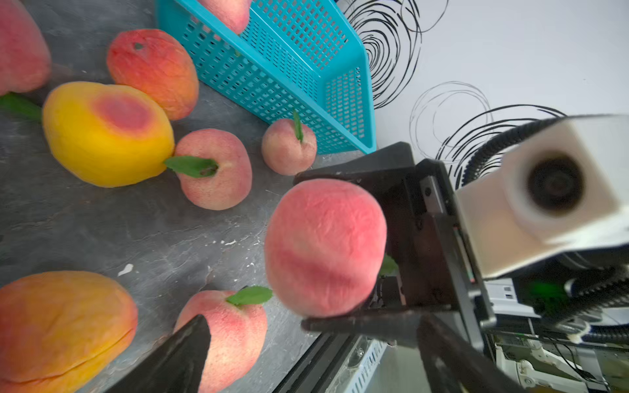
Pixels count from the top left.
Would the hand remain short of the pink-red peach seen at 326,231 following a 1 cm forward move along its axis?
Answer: Yes.
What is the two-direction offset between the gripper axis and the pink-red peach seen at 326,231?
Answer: 0.7 cm to the right, 2.7 cm up.
